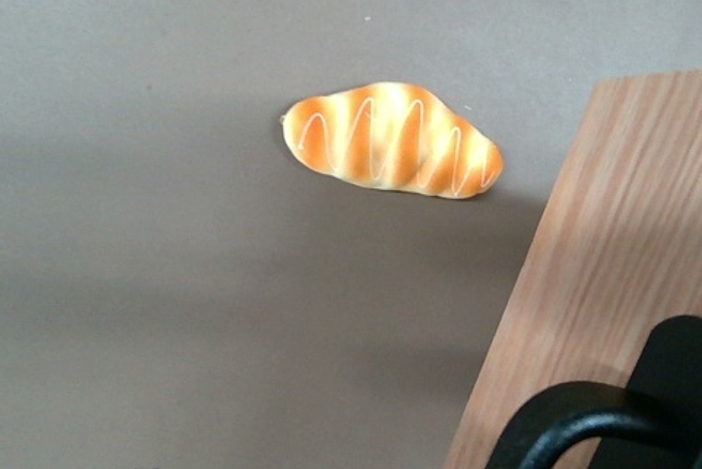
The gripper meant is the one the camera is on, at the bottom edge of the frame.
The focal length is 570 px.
the toy croissant forward separation from the jaw tips along the approach axis (mm): 175
hand lateral shift for the toy croissant (mm; count left as positive): -28
